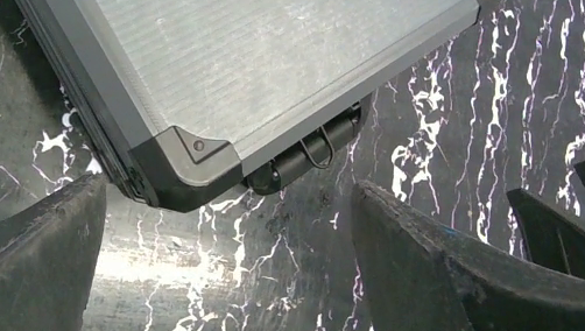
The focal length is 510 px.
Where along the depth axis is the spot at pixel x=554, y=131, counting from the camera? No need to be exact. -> 26 inches
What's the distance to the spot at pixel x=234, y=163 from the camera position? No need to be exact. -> 11 inches
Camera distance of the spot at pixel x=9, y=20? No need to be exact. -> 13 inches
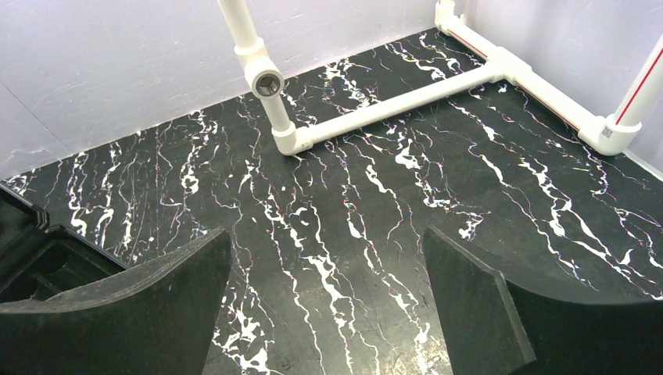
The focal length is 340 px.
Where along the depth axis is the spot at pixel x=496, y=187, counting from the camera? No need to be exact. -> 16 inches
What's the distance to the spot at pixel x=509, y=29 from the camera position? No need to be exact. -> 23 inches
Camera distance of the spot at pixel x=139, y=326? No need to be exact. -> 3 inches
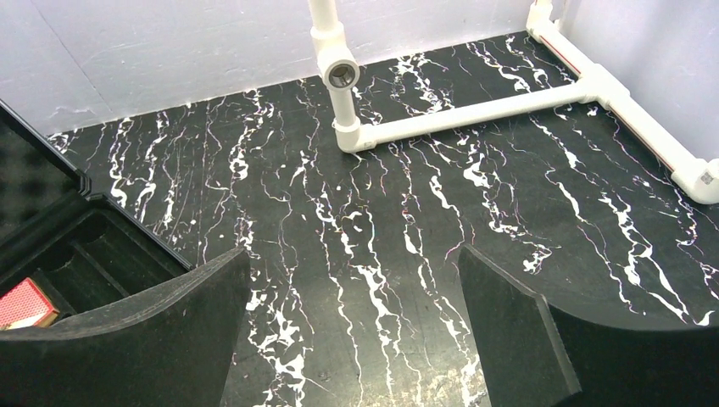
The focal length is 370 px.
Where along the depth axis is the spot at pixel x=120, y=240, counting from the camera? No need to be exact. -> 17 inches
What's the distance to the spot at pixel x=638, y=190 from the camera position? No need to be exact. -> 17 inches
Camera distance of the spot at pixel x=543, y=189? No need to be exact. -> 17 inches
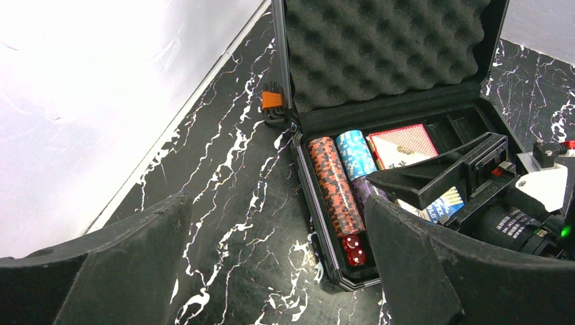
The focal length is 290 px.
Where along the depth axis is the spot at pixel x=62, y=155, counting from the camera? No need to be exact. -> 13 inches
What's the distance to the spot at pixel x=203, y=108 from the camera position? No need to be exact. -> 18 inches
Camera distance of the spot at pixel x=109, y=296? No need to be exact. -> 3 inches
